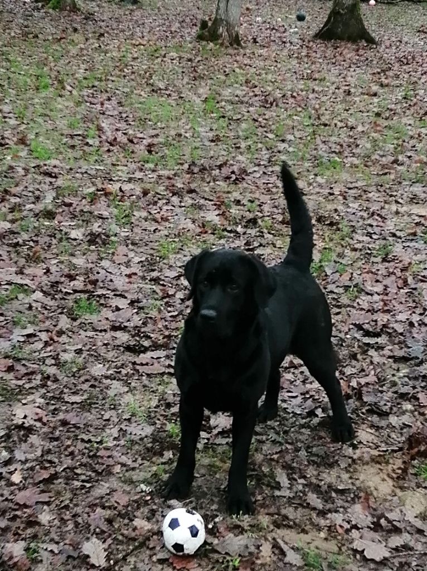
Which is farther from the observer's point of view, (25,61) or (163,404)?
(25,61)

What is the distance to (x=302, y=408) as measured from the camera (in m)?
4.58

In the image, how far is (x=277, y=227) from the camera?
754 centimetres

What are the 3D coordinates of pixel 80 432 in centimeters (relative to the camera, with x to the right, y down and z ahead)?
(-86, 95, 418)

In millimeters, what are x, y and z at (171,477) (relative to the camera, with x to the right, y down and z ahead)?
(-237, 1077, 3656)

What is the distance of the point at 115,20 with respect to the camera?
19047mm

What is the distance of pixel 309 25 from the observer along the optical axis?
2050cm

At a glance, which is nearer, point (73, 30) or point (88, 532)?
point (88, 532)

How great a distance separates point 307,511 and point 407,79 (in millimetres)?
12633

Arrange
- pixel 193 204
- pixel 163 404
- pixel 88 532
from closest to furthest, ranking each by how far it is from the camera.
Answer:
1. pixel 88 532
2. pixel 163 404
3. pixel 193 204

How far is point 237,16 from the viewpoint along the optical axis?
1636cm

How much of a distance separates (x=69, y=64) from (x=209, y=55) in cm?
341

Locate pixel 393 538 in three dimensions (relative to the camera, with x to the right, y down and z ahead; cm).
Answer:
(94, 132, 340)

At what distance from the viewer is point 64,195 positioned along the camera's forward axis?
7926 mm

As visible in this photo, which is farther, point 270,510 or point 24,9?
point 24,9

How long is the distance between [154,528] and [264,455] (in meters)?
0.92

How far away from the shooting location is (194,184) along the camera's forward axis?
8.70m

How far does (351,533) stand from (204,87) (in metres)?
11.2

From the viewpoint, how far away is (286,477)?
3.86 metres

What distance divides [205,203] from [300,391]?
3882mm

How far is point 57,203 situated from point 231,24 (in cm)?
1047

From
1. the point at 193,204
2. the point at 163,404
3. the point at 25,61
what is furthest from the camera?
the point at 25,61

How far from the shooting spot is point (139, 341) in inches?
210
